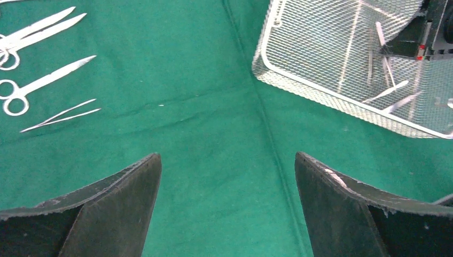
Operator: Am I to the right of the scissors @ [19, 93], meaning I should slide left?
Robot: Yes
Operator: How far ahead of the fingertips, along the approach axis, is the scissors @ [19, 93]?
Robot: Approximately 15.9 centimetres
